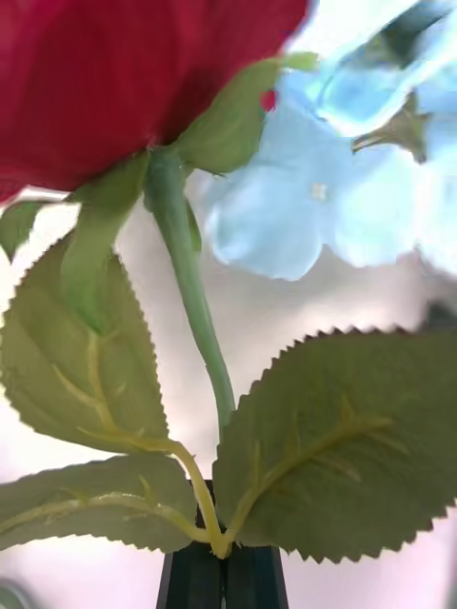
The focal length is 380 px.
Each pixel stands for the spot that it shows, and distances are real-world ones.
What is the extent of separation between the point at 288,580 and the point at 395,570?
0.061m

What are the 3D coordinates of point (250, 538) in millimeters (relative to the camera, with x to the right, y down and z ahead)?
(5, 44, 69)

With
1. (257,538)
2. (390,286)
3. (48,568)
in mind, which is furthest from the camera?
(390,286)

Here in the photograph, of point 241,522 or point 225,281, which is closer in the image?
point 241,522

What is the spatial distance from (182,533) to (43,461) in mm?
109

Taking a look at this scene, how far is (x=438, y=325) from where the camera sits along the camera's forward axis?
195 millimetres

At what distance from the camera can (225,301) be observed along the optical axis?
0.171 m

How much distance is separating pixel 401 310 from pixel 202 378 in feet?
0.356

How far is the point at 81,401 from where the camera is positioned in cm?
7.2

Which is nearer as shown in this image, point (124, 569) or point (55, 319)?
point (55, 319)

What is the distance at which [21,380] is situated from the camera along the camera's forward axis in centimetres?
7.2

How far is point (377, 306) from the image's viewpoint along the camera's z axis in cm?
19.0

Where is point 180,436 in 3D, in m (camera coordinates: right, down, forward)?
(-0.021, 0.059, 0.168)

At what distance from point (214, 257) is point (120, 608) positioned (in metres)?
0.162

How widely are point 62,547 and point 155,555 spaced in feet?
0.132

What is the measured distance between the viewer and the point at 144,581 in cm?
16.6

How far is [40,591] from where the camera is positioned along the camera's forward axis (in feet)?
0.511

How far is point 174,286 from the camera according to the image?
166 millimetres

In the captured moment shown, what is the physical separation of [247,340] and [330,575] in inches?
5.07

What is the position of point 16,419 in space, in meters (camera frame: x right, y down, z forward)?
(-0.086, 0.047, 0.152)

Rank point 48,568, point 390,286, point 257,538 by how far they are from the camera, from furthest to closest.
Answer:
1. point 390,286
2. point 48,568
3. point 257,538

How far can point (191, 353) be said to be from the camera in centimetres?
16.8

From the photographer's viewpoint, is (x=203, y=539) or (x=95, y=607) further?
(x=95, y=607)
